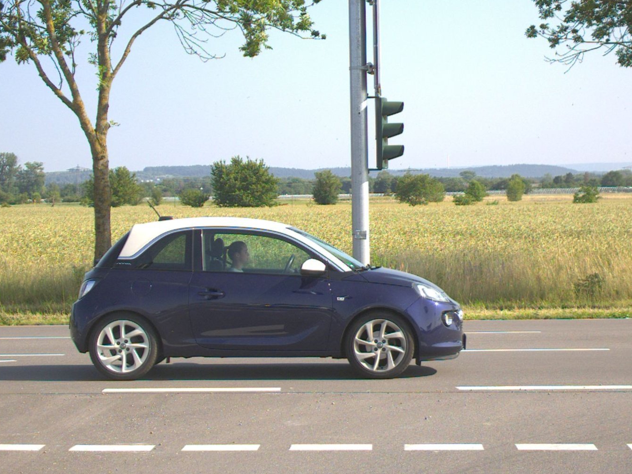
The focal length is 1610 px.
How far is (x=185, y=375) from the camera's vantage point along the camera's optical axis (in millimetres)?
15204

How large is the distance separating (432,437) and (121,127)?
79.3ft

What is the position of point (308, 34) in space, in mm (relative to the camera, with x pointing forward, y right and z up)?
(35418, -171, 4428)

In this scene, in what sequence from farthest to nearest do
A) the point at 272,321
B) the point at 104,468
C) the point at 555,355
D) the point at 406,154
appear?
the point at 406,154 > the point at 555,355 > the point at 272,321 > the point at 104,468

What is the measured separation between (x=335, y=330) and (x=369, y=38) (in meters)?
11.8

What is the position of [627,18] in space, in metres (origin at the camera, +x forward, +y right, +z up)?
(38.66, 7.48, 5.22)

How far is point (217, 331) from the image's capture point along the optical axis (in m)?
14.5

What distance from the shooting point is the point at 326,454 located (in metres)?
9.96

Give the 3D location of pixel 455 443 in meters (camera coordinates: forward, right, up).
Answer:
(10.44, 0.91, -1.33)

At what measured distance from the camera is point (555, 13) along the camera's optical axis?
3586cm

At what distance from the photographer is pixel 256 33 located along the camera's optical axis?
35.1 meters

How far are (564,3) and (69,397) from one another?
24.4 meters

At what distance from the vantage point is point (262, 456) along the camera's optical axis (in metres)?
9.91

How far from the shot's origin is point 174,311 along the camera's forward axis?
14.5 meters

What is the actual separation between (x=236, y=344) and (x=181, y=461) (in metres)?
4.85

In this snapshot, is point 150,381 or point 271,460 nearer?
point 271,460

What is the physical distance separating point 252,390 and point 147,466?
13.4ft

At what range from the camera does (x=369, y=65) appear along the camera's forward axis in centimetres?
2561

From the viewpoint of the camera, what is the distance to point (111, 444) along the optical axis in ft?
34.4

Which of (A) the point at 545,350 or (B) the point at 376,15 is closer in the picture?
(A) the point at 545,350

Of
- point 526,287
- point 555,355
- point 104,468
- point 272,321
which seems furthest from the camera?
point 526,287

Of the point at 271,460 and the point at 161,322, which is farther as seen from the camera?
the point at 161,322

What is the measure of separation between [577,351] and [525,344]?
110 cm
